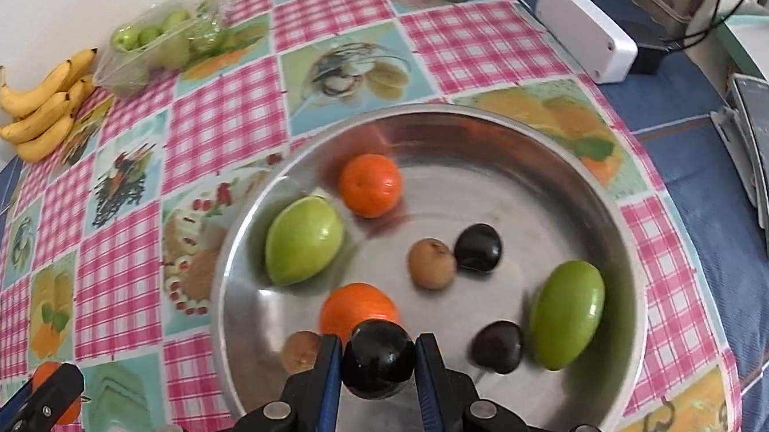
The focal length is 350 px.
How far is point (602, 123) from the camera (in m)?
0.213
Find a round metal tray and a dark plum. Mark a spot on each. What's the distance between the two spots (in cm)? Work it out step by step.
Round metal tray: pixel (469, 167), depth ≈ 21.1 cm
Dark plum: pixel (377, 360), depth ≈ 10.6 cm
Difference across the image ≈ 10.6 cm
Depth difference = 21.1 − 10.6 = 10.5 cm
Straight-line distance = √(difference across the image² + depth difference²) = √(10.6² + 10.5²) = 14.9 cm
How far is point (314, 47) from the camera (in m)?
0.287
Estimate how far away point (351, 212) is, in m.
0.219
